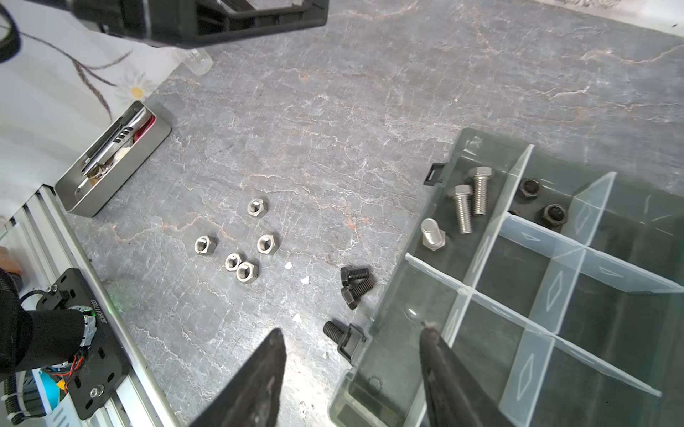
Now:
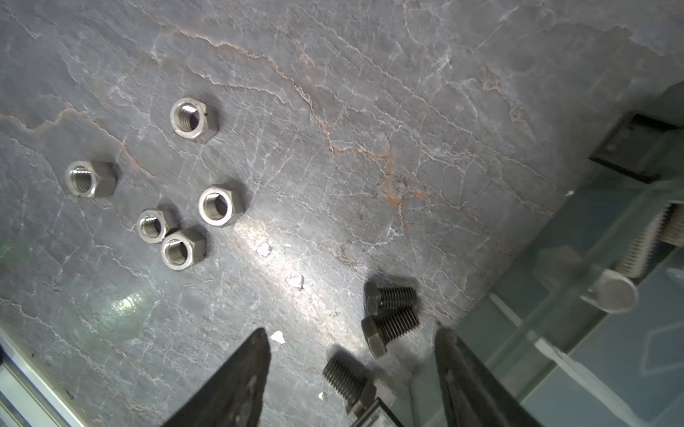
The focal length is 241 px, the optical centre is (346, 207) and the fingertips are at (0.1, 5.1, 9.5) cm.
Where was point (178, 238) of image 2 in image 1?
[246, 264]
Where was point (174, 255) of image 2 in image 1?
[242, 274]
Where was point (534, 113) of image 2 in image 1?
[407, 175]
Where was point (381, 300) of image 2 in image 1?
[350, 275]
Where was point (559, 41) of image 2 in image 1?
[409, 147]
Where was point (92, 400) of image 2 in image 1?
[177, 395]
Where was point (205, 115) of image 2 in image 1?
[263, 204]
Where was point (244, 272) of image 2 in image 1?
[278, 281]
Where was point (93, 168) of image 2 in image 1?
[208, 238]
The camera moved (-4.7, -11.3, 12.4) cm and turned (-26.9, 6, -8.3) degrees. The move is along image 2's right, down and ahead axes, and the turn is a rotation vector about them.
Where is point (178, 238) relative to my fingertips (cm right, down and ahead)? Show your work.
Same point in image 1: (246, 264)
Lens distortion: small
With the camera's turn undone = (246, 264) rotated by (26.9, -6, 8.3) degrees = (214, 131)
Disparity in y = 131 - 238 = -107 px
Pixels from centre = 131 - 207 = -76 px
Depth = (focal length * move down - pixels from centre * move ahead) / disparity = (241 * (-11.3) - (-76) * 12.4) / (-107) = (-2723.3 - (-942.4)) / (-107) = -1780.9 / (-107) = 16.6 cm
Right of the camera = (x - centre x) * depth / focal length = (178 - 346) * 16.6 / 241 = -11.6 cm
Down from the camera = (y - centre y) * depth / focal length = (238 - 207) * 16.6 / 241 = 2.1 cm
From the fingertips = (right, down, depth) - fingertips = (-11.6, 2.1, 16.6) - (0.1, 5.1, 9.5) = (-11.7, -3.0, 7.1) cm
Would closing now pinch that exact spot? no
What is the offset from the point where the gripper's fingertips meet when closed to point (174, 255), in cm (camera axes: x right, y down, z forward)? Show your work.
Same point in image 1: (242, 274)
Lens distortion: small
With the camera's turn undone = (242, 274) rotated by (26.9, -6, 8.3) degrees = (210, 141)
Disparity in y = 141 - 255 = -114 px
Pixels from centre = 141 - 207 = -66 px
Depth = (focal length * move down - pixels from centre * move ahead) / disparity = (241 * (-11.3) - (-66) * 12.4) / (-114) = (-2723.3 - (-818.4)) / (-114) = -1904.9 / (-114) = 16.7 cm
Right of the camera ≈ -12.0 cm
Down from the camera ≈ 3.1 cm
From the fingertips = (right, down, depth) - fingertips = (-12.0, 3.1, 16.7) - (0.1, 5.1, 9.5) = (-12.1, -2.0, 7.2) cm
Would closing now pinch that exact spot? no
